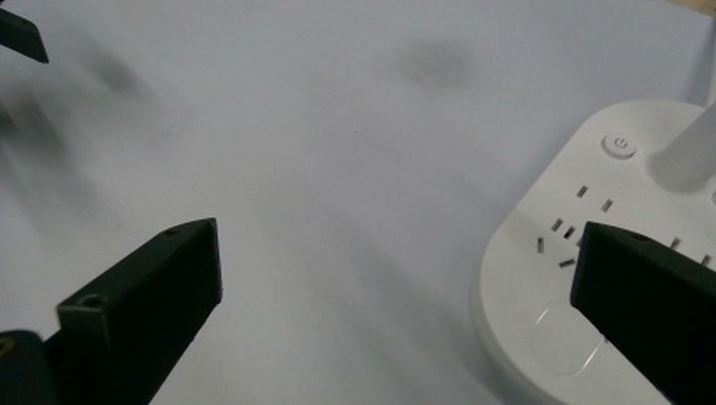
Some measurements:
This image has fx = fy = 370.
Of point (428, 211) and point (455, 37), nearest the camera position is point (428, 211).
The depth of point (389, 299) is 0.203 meters.
Between point (455, 37) and point (355, 360), the distance is 0.245 meters.
